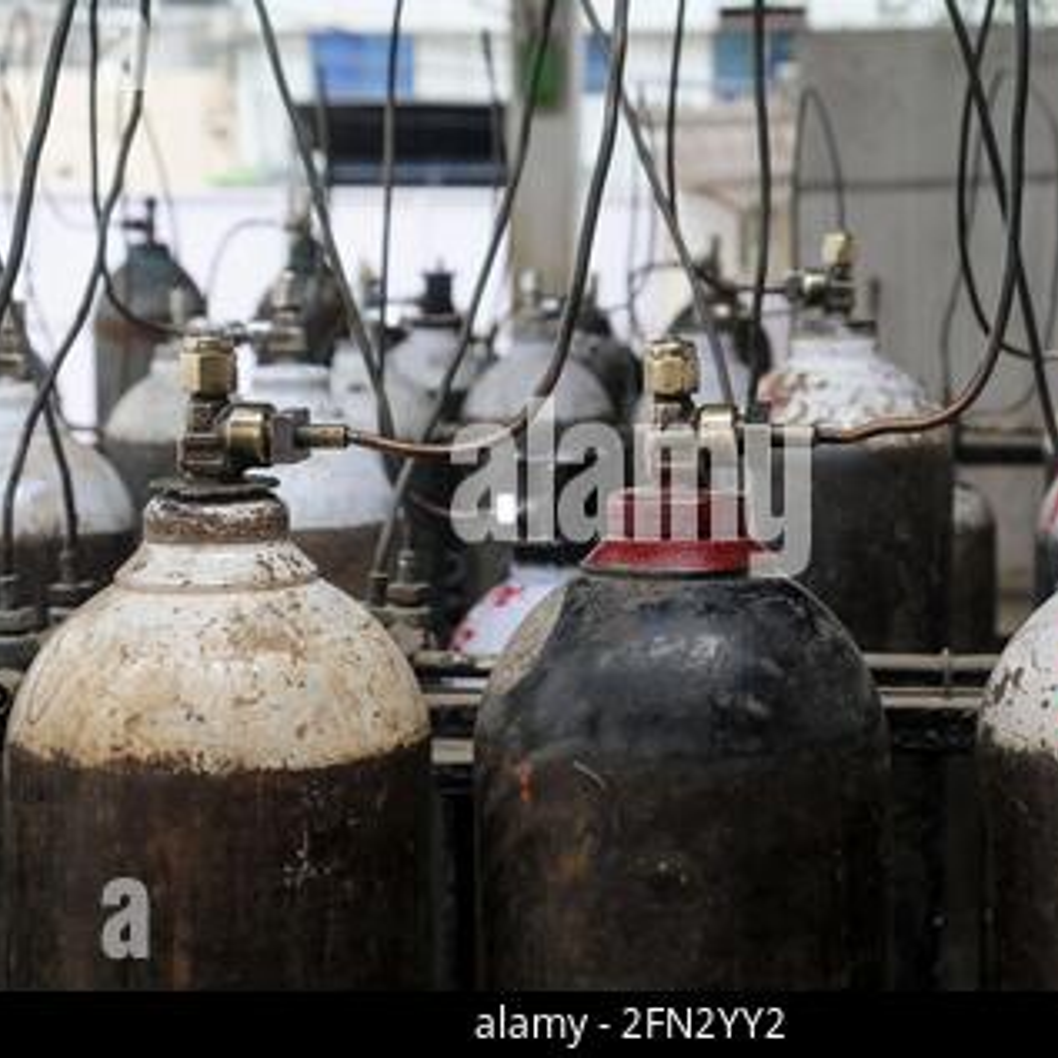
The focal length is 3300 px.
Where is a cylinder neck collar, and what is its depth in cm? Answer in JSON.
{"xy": [675, 535], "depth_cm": 186.2}
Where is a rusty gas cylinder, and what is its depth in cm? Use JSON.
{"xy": [221, 772], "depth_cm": 181.5}
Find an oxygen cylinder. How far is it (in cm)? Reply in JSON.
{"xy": [682, 769], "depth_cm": 178.7}
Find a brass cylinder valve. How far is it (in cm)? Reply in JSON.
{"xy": [231, 418], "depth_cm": 191.6}
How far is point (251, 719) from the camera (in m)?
1.819
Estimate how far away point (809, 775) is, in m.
1.813
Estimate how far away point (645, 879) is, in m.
1.796
